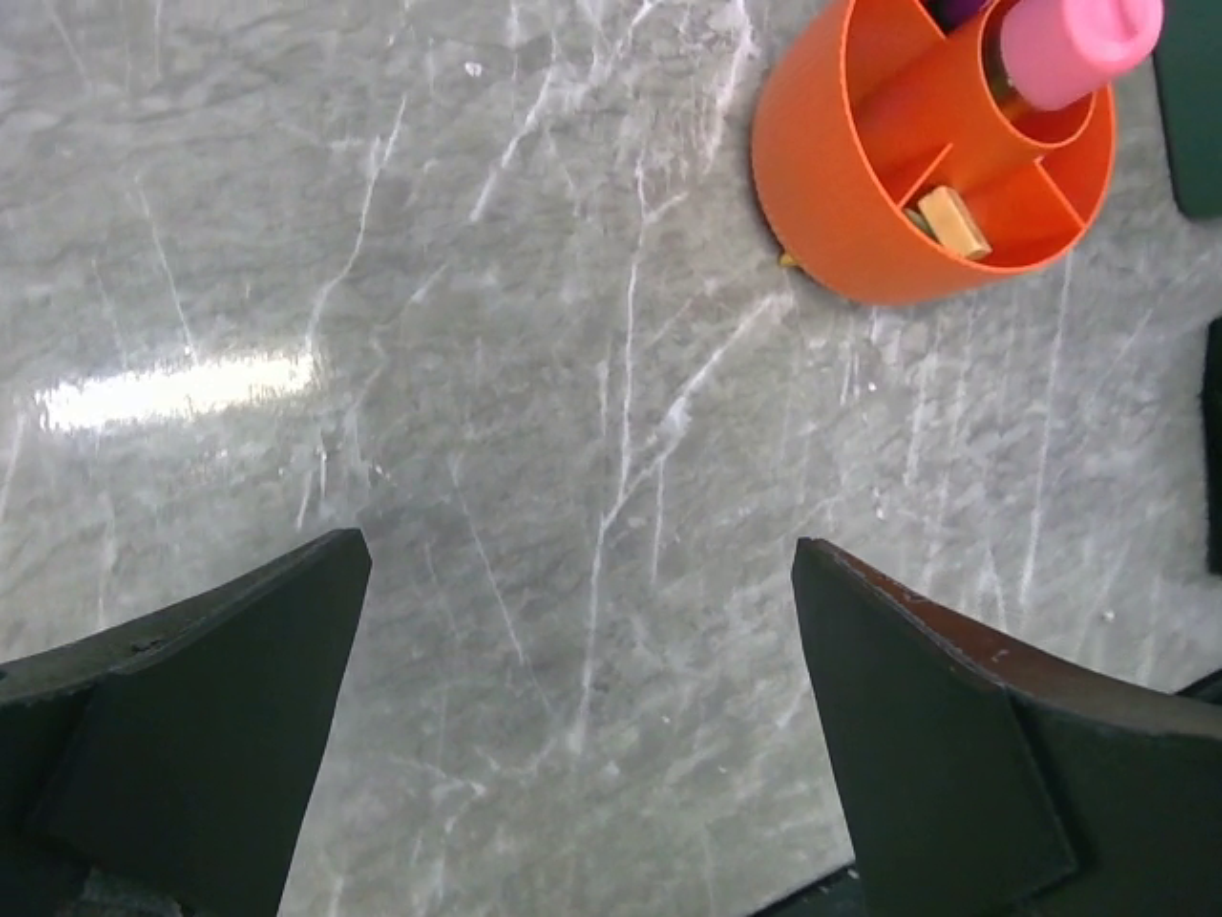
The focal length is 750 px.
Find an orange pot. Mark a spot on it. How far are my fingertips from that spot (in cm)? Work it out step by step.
Where the fingertips would meet: at (578, 552), depth ≈ 14.9 cm
Orange pot: at (875, 113), depth ≈ 33.5 cm
Ahead = object depth - fingertip depth = 33.5 - 14.9 = 18.6 cm
Right of the fingertips ≈ 12.7 cm
Down from the fingertips ≈ -17.6 cm
Distance = sqrt(ahead^2 + right^2 + down^2) = sqrt(18.6^2 + 12.7^2 + (-17.6)^2) = 28.6 cm
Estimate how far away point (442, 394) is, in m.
0.323
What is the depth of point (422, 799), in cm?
32.3
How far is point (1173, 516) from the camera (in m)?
0.512
